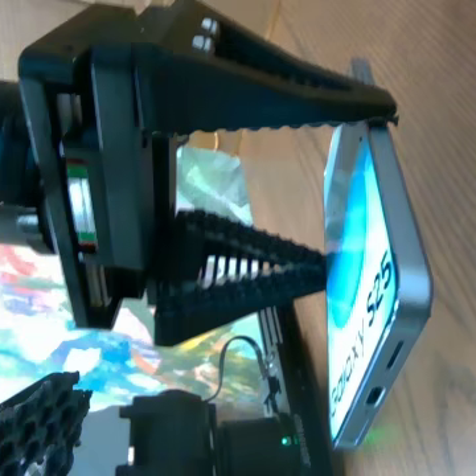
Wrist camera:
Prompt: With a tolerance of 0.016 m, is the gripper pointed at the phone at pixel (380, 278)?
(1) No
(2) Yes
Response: 1

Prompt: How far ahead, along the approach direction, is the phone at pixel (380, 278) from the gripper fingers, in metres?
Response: 0.009 m

